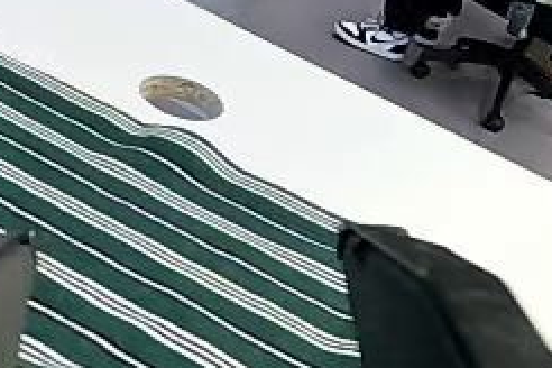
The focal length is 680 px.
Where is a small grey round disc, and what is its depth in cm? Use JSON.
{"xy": [182, 97], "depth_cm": 39.3}
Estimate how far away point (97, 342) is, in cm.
23.9
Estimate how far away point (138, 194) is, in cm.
31.3
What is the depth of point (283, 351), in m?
0.263
